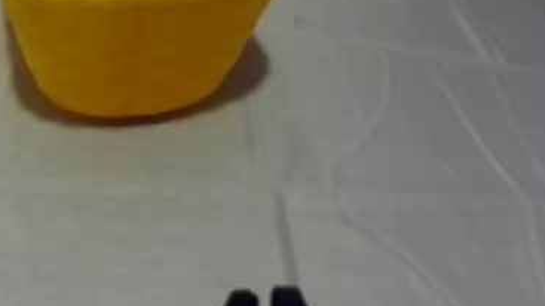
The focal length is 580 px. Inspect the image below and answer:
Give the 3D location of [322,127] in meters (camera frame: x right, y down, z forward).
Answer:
(0.035, -0.018, 0.396)

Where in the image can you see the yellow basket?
(137, 37)

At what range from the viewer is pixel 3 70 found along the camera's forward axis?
364 millimetres

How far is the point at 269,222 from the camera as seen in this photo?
329 millimetres

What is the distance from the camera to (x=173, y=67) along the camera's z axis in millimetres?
332

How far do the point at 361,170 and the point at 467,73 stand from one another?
182mm

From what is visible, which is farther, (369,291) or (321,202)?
(321,202)

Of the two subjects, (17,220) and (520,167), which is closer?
(17,220)

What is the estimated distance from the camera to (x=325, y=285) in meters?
0.308

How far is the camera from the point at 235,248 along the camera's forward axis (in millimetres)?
311

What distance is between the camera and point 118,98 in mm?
337

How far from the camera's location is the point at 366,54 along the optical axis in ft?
1.545

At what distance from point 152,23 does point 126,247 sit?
11.9cm

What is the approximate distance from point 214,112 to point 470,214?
18.4 cm

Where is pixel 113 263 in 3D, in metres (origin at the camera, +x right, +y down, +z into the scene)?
(-0.082, 0.056, 0.287)

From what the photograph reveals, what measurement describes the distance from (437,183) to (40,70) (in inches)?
10.53

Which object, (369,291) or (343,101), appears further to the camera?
(343,101)

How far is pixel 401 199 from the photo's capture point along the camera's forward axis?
0.366m
